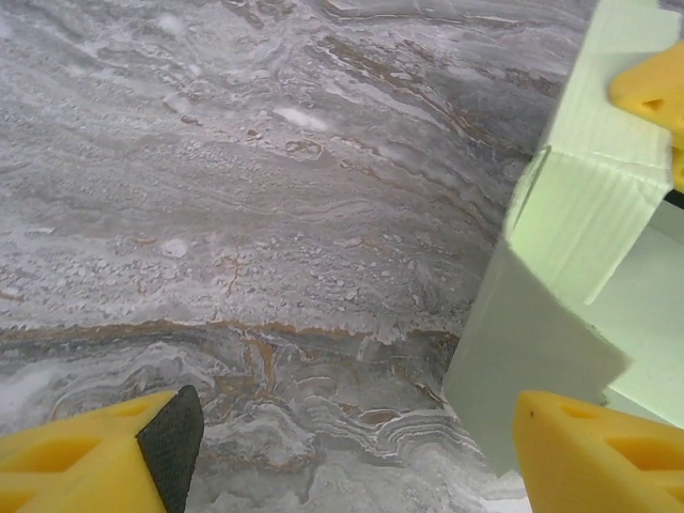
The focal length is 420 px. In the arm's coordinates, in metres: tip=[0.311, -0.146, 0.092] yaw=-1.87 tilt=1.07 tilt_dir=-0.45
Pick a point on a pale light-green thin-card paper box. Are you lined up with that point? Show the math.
Pale light-green thin-card paper box: at (592, 245)
Spot straight below the gripper: (298, 466)
Offset right in the image ≈ 0.084 m
Offset up in the image ≈ 0.060 m
Image right, in the arm's axes = (cos(yaw), sin(yaw)) = (cos(-1.87), sin(-1.87)) = (-0.295, -0.956)
Image up, in the arm's axes = (-sin(yaw), cos(yaw)) = (0.956, -0.295)
Move = offset right · image right + offset up · image up = 0.084 · (-0.295, -0.956) + 0.060 · (0.956, -0.295) = (0.033, -0.098) m
New position = tip + move = (0.311, -0.146) + (0.033, -0.098) = (0.344, -0.244) m
Length of the move = √(0.033² + (-0.098)²) = 0.103 m
Lined up (within 0.02 m)? 0.103 ≥ 0.02, so no
